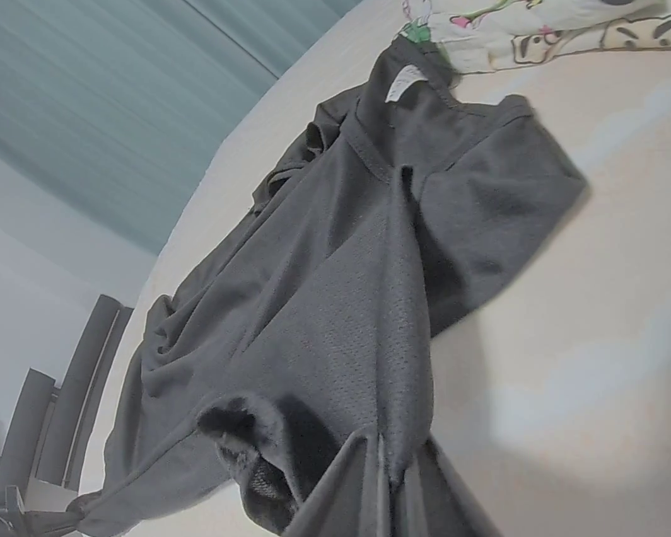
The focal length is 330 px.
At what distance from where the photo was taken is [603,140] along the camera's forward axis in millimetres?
94

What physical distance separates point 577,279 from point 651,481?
60mm

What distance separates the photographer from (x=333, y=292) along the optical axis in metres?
0.135

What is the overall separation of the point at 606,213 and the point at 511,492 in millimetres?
91

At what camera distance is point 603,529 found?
4.8 cm

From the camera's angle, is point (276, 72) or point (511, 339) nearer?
point (511, 339)

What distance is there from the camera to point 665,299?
6.0 cm

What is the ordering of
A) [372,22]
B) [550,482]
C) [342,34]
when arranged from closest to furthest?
[550,482] < [372,22] < [342,34]

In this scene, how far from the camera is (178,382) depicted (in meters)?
0.280

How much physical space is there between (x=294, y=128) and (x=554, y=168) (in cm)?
41.1

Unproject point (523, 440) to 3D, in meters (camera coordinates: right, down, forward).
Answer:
(0.051, 0.049, 0.075)

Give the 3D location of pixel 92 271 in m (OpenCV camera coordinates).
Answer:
(-1.664, 0.032, 1.990)

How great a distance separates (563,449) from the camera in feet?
0.216

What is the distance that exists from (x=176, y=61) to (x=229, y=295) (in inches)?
66.80

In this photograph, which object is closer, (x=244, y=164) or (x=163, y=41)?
(x=244, y=164)

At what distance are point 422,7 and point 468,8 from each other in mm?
56

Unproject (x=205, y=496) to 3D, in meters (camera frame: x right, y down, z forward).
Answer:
(-0.085, 0.141, 0.176)

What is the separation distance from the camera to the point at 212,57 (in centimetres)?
139.1

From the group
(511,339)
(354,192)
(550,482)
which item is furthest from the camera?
(354,192)

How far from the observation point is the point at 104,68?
138.0cm

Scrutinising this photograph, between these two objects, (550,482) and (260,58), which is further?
(260,58)

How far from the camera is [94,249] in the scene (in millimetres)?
2045

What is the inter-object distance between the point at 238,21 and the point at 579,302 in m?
1.733
